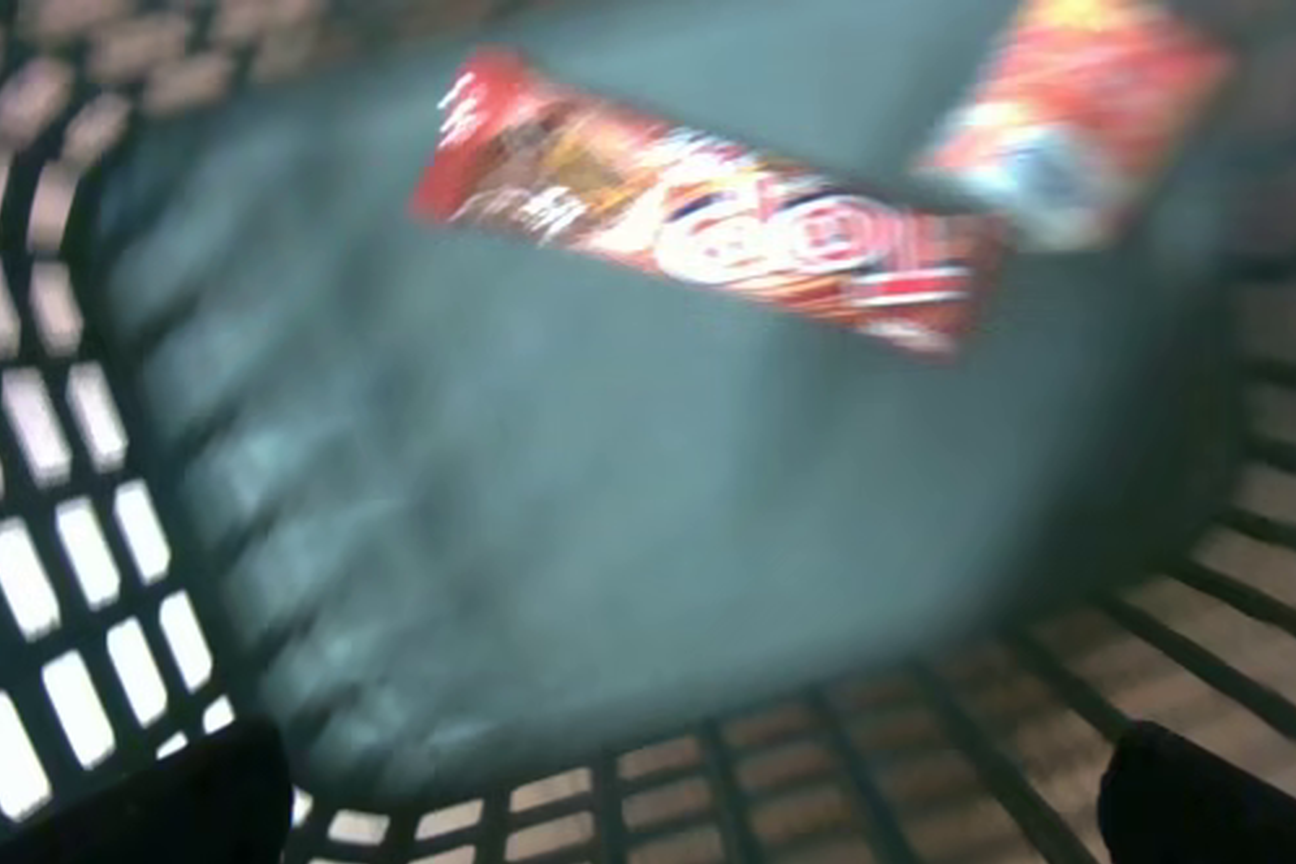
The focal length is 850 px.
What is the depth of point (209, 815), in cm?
8.3
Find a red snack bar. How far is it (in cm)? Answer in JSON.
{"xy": [566, 170], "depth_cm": 25.5}
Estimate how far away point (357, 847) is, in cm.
26.2
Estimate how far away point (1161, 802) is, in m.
0.09
